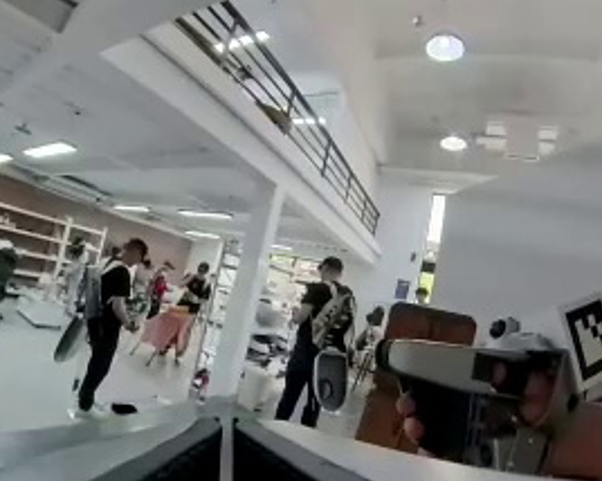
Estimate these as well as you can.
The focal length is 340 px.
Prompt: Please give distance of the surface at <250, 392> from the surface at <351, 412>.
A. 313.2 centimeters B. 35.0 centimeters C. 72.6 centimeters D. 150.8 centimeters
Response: D

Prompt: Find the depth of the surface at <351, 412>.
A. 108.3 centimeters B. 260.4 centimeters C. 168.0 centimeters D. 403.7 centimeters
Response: D

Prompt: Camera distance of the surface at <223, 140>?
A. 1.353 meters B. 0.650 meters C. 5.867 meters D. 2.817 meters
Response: D

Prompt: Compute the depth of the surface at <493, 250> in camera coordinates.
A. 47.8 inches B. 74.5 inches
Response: B

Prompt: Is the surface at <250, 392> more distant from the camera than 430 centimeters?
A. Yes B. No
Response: B

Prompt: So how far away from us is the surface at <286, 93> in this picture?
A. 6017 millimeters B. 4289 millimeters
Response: B

